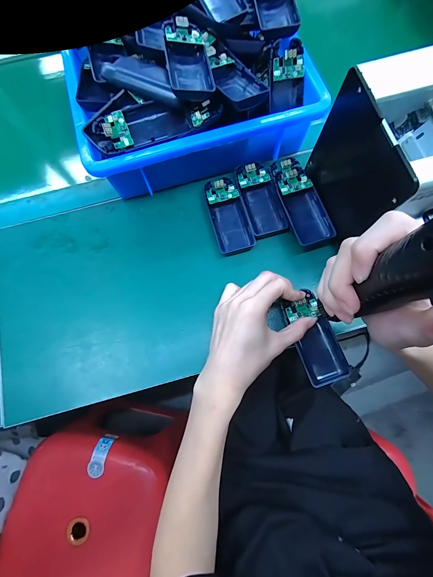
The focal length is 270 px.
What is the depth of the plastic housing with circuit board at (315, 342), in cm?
30.0
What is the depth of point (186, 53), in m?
0.275
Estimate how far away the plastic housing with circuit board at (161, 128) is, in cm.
29.5
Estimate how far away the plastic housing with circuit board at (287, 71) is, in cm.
31.7
